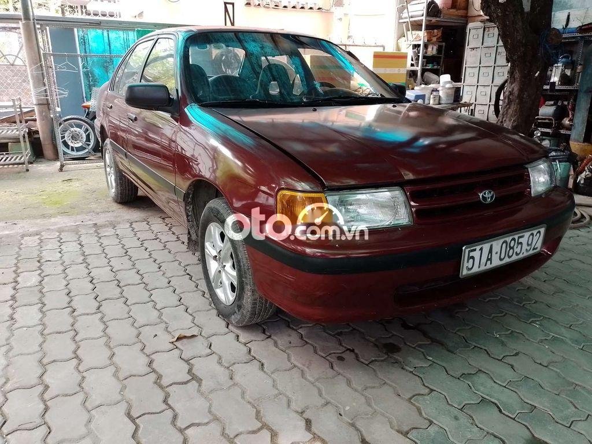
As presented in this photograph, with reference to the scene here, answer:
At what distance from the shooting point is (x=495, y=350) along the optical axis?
7.63ft

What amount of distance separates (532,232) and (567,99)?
7.11m

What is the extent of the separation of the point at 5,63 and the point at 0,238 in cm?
562

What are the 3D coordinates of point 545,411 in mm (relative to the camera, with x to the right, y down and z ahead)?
(1055, 803, 1909)

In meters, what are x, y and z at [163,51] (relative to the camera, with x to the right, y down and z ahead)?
(-0.94, -1.22, 3.22)

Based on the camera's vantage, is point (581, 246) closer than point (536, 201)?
No

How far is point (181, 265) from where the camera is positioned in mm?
3359

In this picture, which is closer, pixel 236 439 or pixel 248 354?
pixel 236 439

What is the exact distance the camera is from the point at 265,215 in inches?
76.9

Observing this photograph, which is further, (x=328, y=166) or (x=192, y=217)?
(x=192, y=217)

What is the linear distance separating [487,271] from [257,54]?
201cm

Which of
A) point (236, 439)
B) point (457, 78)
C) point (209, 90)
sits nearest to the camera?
point (236, 439)

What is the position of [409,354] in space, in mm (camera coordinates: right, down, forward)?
(577, 674, 2293)

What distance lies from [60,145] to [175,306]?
4.79 meters

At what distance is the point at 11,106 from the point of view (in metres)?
6.88

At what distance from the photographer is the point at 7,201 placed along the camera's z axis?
503 cm

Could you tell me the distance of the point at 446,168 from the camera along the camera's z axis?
1995mm

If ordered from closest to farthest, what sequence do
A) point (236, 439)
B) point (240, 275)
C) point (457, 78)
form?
1. point (236, 439)
2. point (240, 275)
3. point (457, 78)

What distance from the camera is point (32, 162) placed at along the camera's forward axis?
23.0 ft

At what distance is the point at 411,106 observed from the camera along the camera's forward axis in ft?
9.83

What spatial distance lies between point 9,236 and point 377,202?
3507 mm

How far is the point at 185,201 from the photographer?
8.95 feet

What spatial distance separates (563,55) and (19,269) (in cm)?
817
